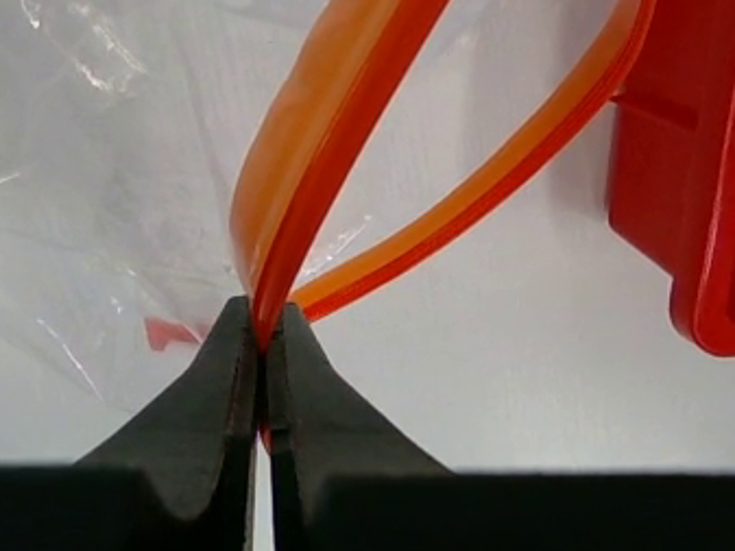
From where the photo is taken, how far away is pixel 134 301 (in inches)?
11.76

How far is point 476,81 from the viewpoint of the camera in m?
0.310

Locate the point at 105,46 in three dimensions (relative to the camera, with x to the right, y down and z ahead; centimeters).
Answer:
(-8.3, -7.2, 25.8)

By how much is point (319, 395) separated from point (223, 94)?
0.198m

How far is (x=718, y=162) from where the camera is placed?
0.877 feet

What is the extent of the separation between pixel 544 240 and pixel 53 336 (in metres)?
0.194

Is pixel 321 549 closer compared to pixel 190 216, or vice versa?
pixel 321 549

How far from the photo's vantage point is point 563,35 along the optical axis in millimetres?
314

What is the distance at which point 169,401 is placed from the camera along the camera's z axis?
9.7cm

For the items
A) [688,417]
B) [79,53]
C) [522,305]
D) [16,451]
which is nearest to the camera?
[79,53]

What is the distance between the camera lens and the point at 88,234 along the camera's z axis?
0.282 m

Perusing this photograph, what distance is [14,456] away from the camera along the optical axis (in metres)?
0.313

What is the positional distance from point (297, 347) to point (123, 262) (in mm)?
188

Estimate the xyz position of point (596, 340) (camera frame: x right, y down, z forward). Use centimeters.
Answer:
(9.8, 2.8, 38.3)

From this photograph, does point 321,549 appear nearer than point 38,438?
Yes

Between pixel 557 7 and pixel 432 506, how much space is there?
0.301m

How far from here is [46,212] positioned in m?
0.274
